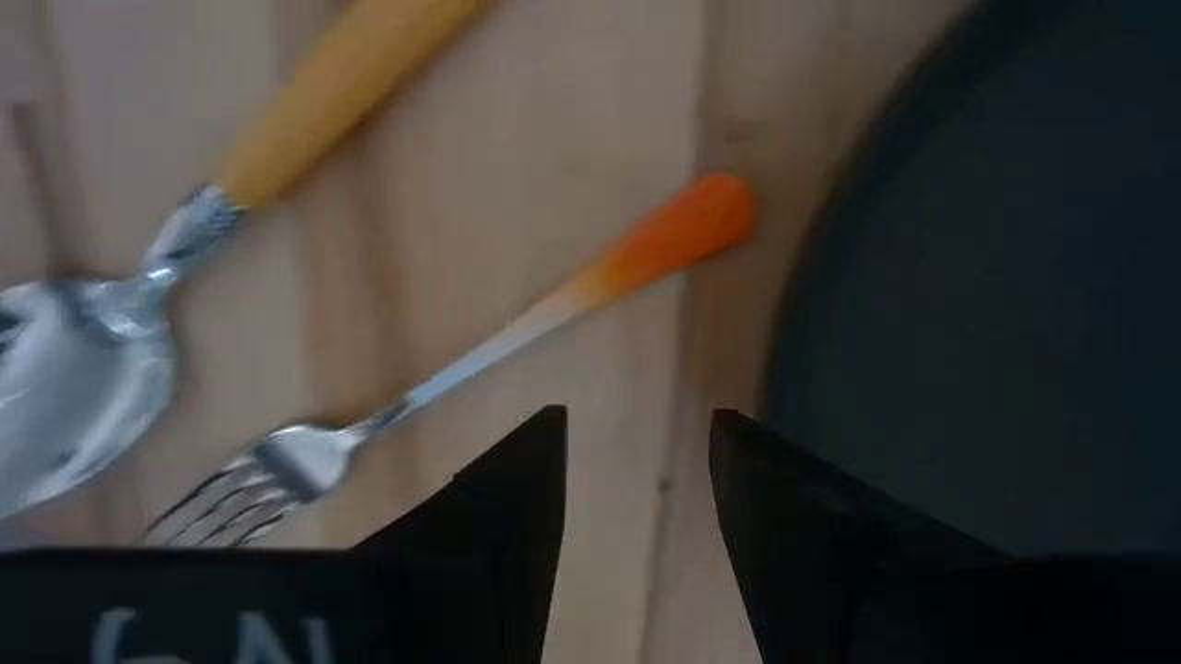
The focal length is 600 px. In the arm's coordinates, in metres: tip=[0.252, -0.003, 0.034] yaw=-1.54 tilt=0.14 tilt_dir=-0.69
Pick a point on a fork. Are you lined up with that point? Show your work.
Fork: at (462, 369)
Going straight down, the gripper lands at: (621, 373)
Gap right in the image ≈ -0.039 m
Gap up in the image ≈ 0.003 m
Image right, in the arm's axes = (cos(yaw), sin(yaw)) = (cos(-1.54), sin(-1.54)) = (0.031, -1.000)
Image up, in the arm's axes = (-sin(yaw), cos(yaw)) = (1.000, 0.031)
Move = gap right * image right + gap up * image up = -0.039 * (0.031, -1.000) + 0.003 * (1.000, 0.031) = (0.002, 0.039) m
Target = tip + move = (0.252, -0.003) + (0.002, 0.039) = (0.254, 0.036) m
Distance to move = sqrt(0.002^2 + 0.039^2) = 0.039 m
Lined up (within 0.02 m)? 0.039 >= 0.02, so no
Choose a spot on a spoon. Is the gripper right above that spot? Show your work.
Spoon: at (176, 259)
Going straight down, the gripper lands at: (621, 373)
Gap right in the image ≈ -0.096 m
Gap up in the image ≈ 0.031 m
Image right, in the arm's axes = (cos(yaw), sin(yaw)) = (cos(-1.54), sin(-1.54)) = (0.031, -1.000)
Image up, in the arm's axes = (-sin(yaw), cos(yaw)) = (1.000, 0.031)
Move = gap right * image right + gap up * image up = -0.096 * (0.031, -1.000) + 0.031 * (1.000, 0.031) = (0.028, 0.097) m
Target = tip + move = (0.252, -0.003) + (0.028, 0.097) = (0.280, 0.094) m
Distance to move = sqrt(0.028^2 + 0.097^2) = 0.101 m
Lined up (within 0.02 m)? 0.101 >= 0.02, so no
